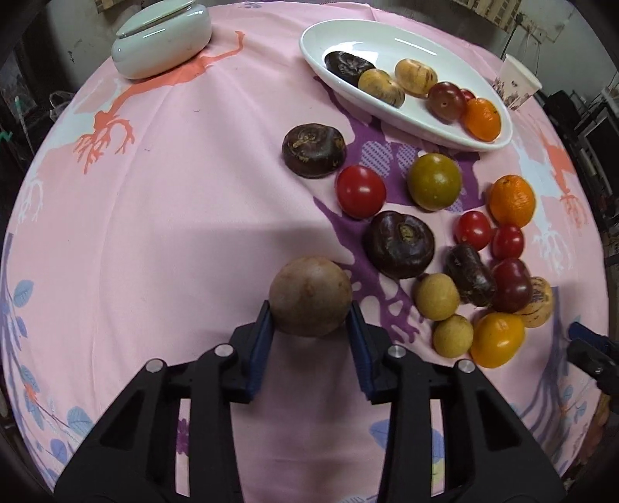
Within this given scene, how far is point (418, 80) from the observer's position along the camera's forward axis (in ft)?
0.554

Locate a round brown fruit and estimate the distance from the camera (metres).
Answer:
[310, 295], 0.104 metres

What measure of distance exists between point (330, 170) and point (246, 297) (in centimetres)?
9.4

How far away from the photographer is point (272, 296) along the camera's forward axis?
11.1cm

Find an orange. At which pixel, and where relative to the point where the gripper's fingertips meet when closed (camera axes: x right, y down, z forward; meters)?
(481, 119), offset (0.164, -0.156, 0.027)

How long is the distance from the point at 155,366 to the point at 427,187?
0.551 ft

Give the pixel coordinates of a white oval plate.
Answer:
(390, 37)

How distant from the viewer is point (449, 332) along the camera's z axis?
11.2 cm

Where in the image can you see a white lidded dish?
(161, 37)

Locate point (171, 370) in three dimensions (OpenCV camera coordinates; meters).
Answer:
(-0.051, 0.046, 0.069)

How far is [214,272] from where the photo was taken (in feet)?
0.427

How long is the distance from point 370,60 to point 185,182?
0.800 ft

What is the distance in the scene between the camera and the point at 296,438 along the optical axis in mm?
105

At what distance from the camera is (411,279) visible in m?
0.137

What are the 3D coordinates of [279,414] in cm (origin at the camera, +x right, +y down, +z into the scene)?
(-1.7, 9.6, 11.0)

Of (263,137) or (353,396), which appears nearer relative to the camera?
(353,396)

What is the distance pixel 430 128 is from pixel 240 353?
178 millimetres

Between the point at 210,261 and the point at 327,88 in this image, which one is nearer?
the point at 210,261

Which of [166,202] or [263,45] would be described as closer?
[166,202]

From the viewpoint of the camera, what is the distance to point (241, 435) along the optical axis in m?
0.103

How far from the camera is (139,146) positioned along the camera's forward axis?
5.91 inches
